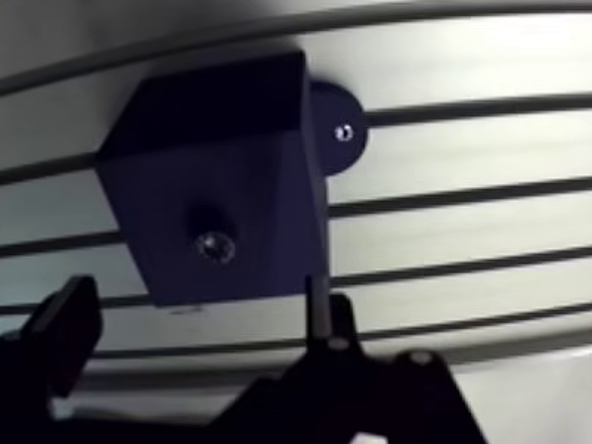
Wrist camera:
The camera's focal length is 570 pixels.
the spot at pixel <387, 124> z distance from camera: 25.8 cm.
the spot at pixel <391, 291> ↔ the spot at pixel <266, 149> distance: 16.6 cm.
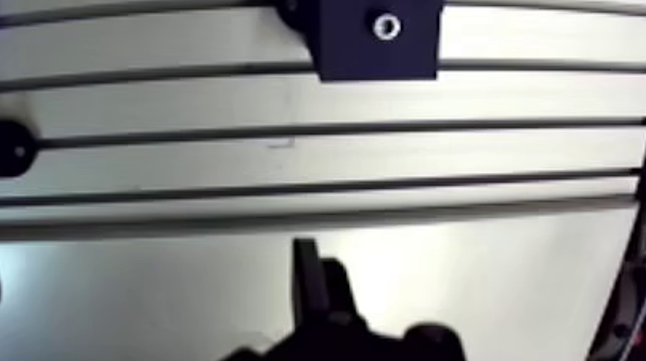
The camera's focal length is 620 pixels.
the spot at pixel <351, 230> z distance from camera: 50.0 cm.
the spot at pixel <196, 255> ↔ the spot at pixel <541, 328> distance: 35.2 cm.
